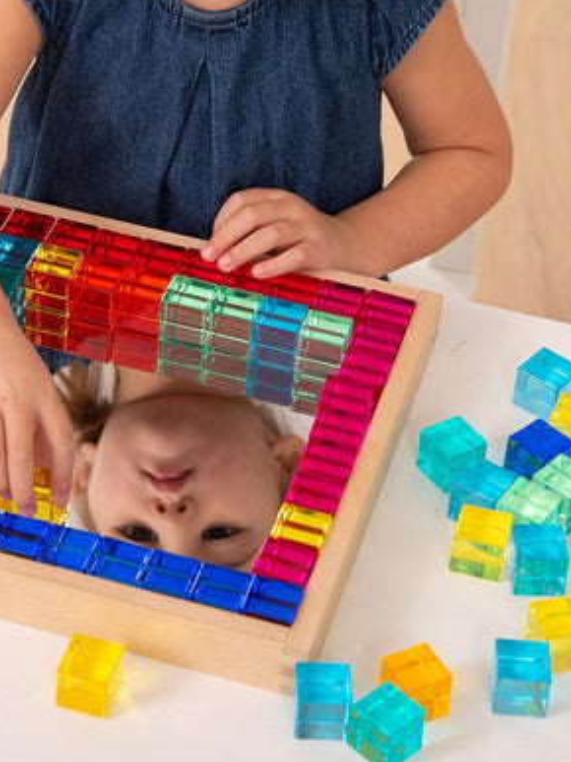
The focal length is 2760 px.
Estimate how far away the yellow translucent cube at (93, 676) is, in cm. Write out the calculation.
Edges: (99, 639), (78, 713)
True size ≈ 3.7 cm
Size in the image = √((99 - 78)² + (713 - 639)²) = 77 px
Depth = focal length · true size / size in the image = 2760 · 3.7 / 77 = 132.6 cm
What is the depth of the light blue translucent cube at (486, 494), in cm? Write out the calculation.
Edges: (494, 463), (455, 520)
True size ≈ 3.6 cm
Size in the image = √((494 - 455)² + (520 - 463)²) = 69 px
Depth = focal length · true size / size in the image = 2760 · 3.6 / 69 = 144.0 cm
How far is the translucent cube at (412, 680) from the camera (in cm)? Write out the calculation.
Edges: (382, 658), (448, 714)
True size ≈ 4.2 cm
Size in the image = √((448 - 382)² + (714 - 658)²) = 87 px
Depth = focal length · true size / size in the image = 2760 · 4.2 / 87 = 133.2 cm
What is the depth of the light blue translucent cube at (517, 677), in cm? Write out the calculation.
Edges: (520, 639), (520, 716)
True size ≈ 3.7 cm
Size in the image = 716 - 639 = 77 px
Depth = focal length · true size / size in the image = 2760 · 3.7 / 77 = 132.6 cm
